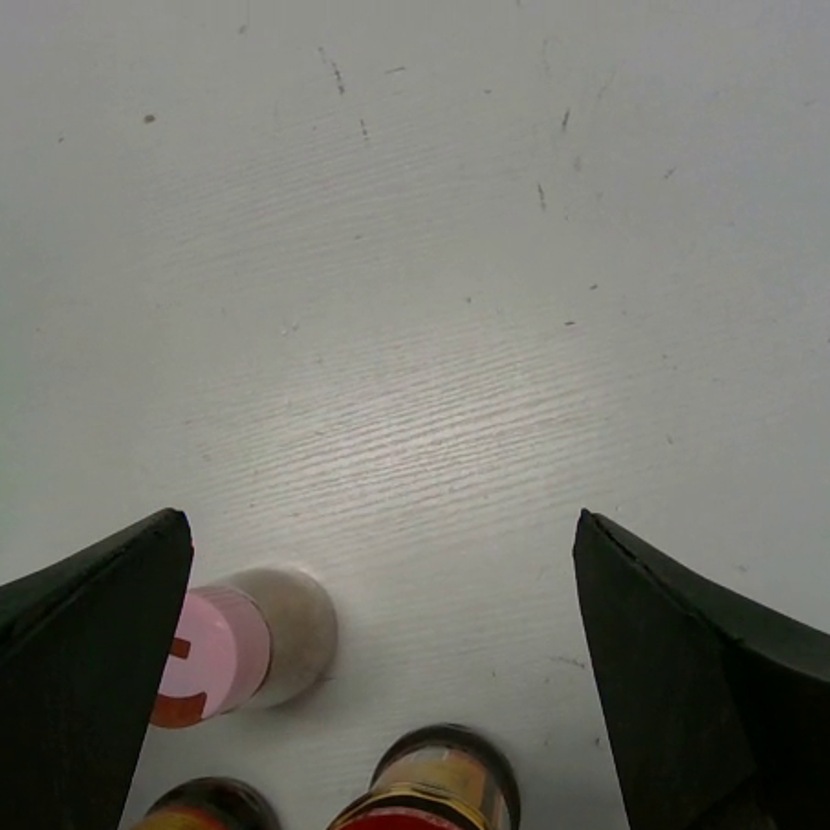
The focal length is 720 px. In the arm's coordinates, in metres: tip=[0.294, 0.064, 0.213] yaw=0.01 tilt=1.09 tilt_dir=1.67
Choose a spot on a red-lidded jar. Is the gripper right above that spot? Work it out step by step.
Red-lidded jar: pixel (436, 816)
Going straight down, the gripper lands at: (468, 566)
Offset right in the image ≈ 0.001 m
Offset up in the image ≈ -0.077 m
Image right, in the arm's axes = (cos(yaw), sin(yaw)) = (cos(0.01), sin(0.01)) = (1.000, 0.010)
Image up, in the arm's axes = (-sin(yaw), cos(yaw)) = (-0.010, 1.000)
Move = offset right × image right + offset up × image up = 0.001 × (1.000, 0.010) + (-0.077) × (-0.010, 1.000) = (0.002, -0.077) m
Goal = tip + move = (0.294, 0.064) + (0.002, -0.077) = (0.296, -0.013) m
Length of the move = √(0.002² + (-0.077)²) = 0.077 m
Lined up (within 0.02 m)? 0.077 ≥ 0.02, so no
